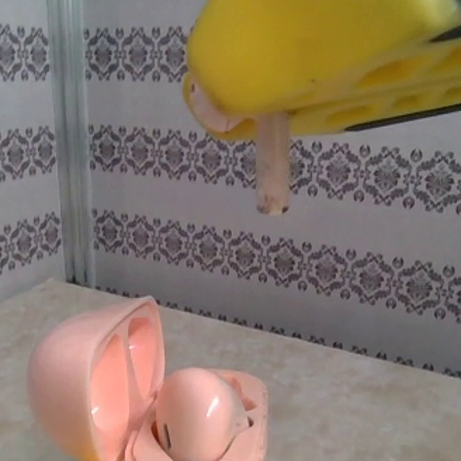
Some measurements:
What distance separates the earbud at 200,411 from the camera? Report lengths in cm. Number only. 7.7
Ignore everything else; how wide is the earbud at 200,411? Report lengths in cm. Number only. 1.3
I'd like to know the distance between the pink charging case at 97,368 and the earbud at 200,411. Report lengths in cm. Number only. 1.6
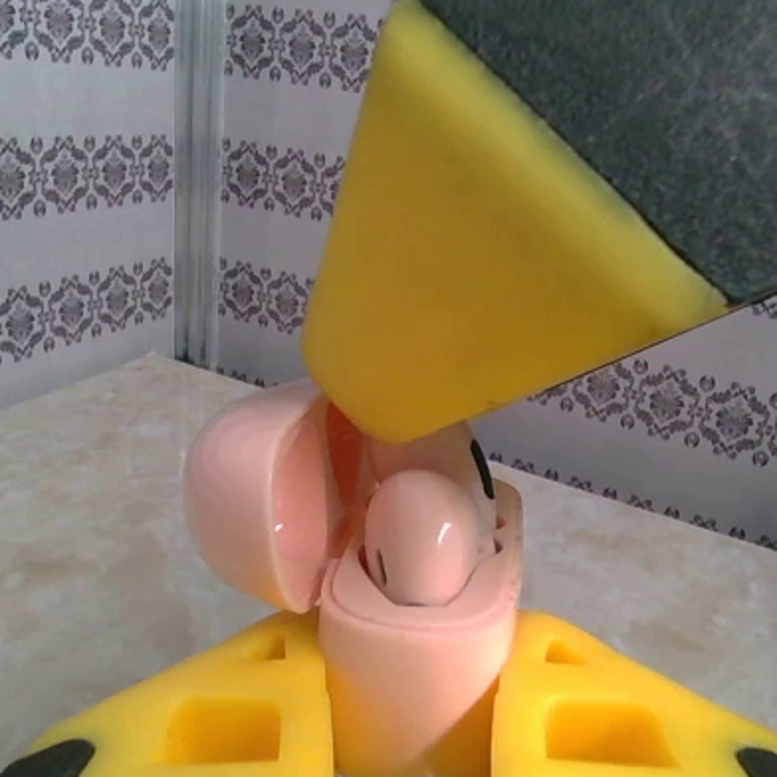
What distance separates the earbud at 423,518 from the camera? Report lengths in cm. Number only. 8.3
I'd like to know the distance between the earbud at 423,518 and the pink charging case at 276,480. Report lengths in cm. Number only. 1.6
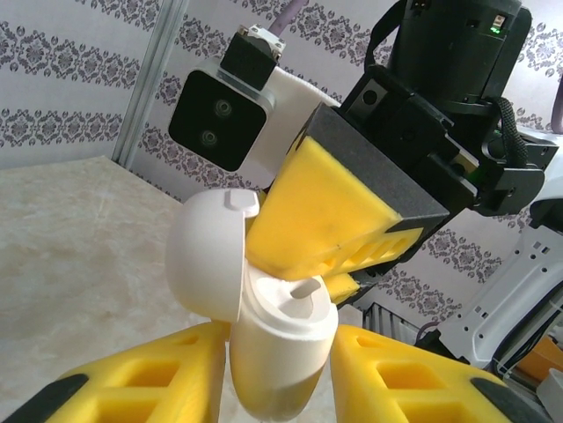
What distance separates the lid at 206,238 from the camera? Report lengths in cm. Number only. 6.9
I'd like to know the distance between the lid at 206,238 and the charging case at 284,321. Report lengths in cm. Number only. 2.3
